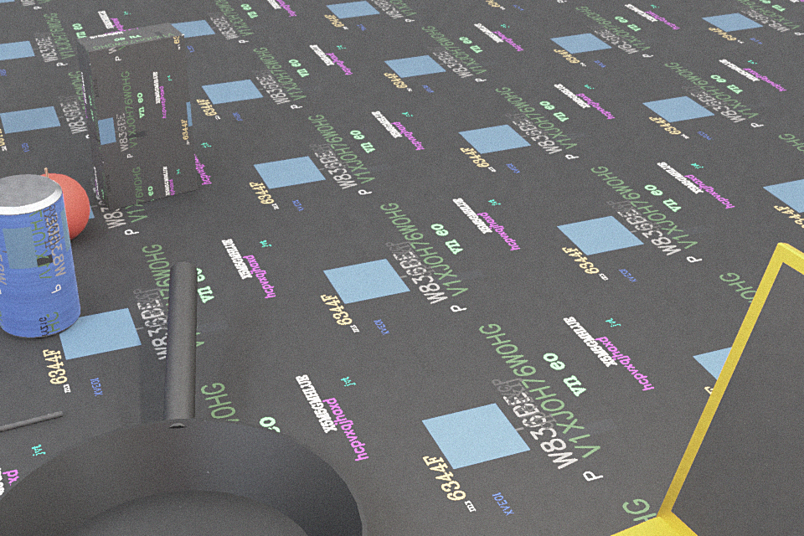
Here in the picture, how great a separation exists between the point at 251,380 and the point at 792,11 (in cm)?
111.9

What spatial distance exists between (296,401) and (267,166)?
418mm

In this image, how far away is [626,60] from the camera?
61.49 inches

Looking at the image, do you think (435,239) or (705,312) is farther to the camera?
(435,239)

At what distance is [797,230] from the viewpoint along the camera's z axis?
1172mm

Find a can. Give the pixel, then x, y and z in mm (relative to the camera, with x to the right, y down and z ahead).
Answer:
(35, 259), at (-289, -7, 967)

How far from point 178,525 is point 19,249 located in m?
0.282

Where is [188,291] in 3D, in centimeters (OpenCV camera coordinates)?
(-16.4, 1.8, 94.3)

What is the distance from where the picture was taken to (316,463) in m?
0.808

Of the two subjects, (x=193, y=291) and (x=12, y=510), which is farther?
(x=193, y=291)

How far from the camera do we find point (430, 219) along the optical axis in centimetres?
119.0

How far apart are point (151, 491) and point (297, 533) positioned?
0.110 meters

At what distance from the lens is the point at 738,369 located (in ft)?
2.494

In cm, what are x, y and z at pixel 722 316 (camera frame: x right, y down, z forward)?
(27.2, 4.2, 104.0)

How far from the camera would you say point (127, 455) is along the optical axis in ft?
2.726

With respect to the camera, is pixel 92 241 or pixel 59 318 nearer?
pixel 59 318

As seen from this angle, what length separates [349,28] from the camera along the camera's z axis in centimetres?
166.5

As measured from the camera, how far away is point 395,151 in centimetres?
132.4
